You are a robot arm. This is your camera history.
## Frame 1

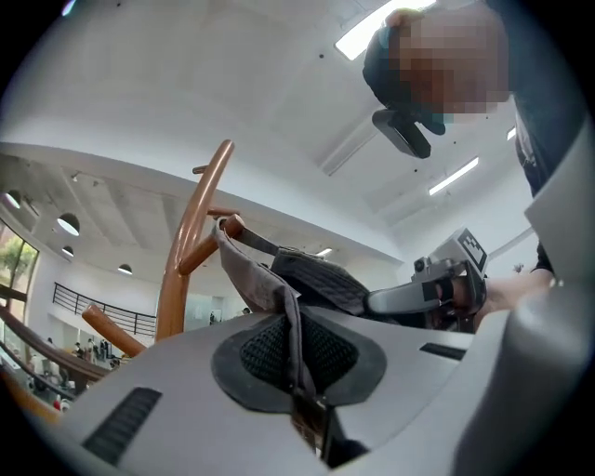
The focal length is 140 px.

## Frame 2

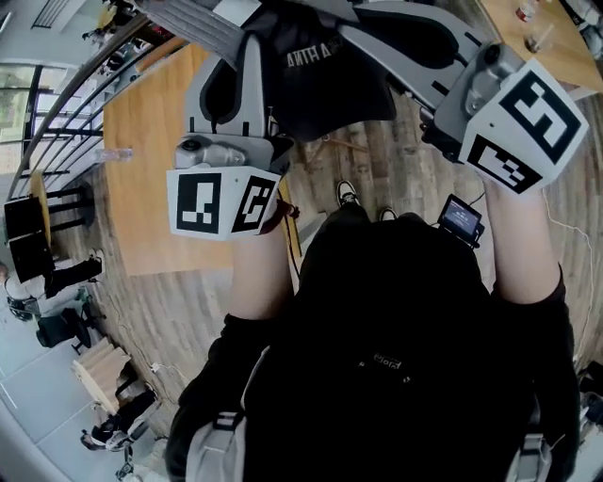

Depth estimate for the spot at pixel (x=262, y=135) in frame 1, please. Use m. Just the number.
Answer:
1.74
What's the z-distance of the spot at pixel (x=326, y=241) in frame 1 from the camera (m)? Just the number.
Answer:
1.74
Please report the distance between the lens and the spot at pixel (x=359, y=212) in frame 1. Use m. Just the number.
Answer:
2.44
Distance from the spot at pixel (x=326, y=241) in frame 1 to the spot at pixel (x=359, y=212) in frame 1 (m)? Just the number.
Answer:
1.17
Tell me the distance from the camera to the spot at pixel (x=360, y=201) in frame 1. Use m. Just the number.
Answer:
2.77
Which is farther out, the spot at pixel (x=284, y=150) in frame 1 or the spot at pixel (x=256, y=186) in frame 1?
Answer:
spot at pixel (x=284, y=150) in frame 1
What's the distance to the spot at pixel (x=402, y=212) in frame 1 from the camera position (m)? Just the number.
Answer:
3.18
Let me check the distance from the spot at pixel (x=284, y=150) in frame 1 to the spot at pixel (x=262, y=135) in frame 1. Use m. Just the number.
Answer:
0.39
